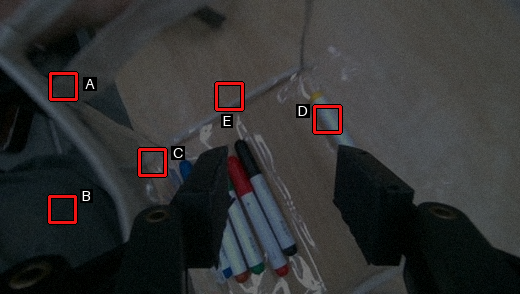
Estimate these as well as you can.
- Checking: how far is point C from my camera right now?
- It's about 31.9cm away.
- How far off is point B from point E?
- Approximately 22.7cm.
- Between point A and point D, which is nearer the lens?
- Looks like point A.
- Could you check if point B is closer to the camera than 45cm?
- yes
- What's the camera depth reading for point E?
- 32.8cm or so.
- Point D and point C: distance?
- Around 21.1cm.
